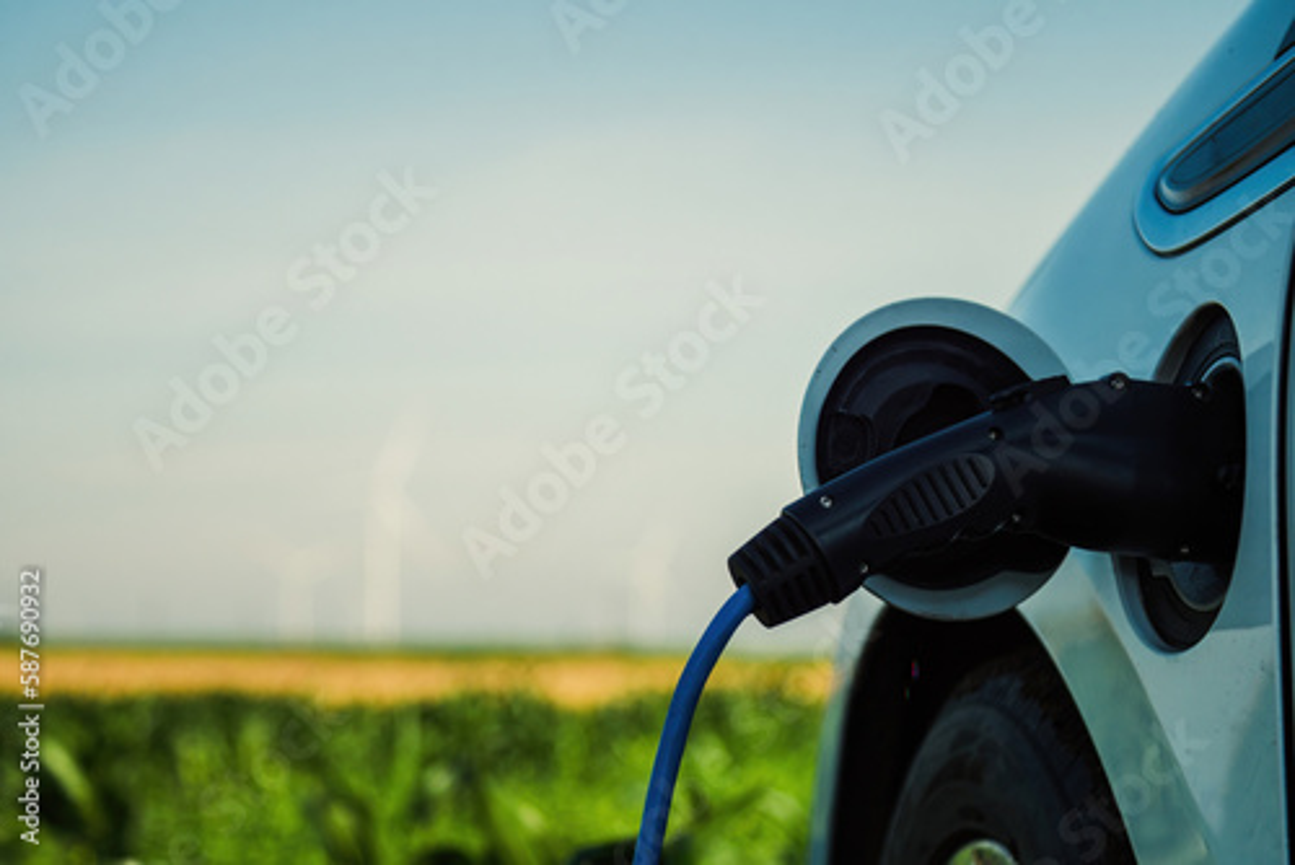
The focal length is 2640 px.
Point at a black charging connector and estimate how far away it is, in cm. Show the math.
Location: (1013, 493)
Edges: (729, 565), (1241, 436)
Span in pixels = √((1241 − 729)² + (565 − 436)²) = 528 px
Actual span ≈ 21.0 cm
Distance = focal length × actual span / span in pixels = 2640 × 21.0 / 528 = 105.0 cm
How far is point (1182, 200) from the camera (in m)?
1.06
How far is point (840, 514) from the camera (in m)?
1.05
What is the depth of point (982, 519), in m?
1.05
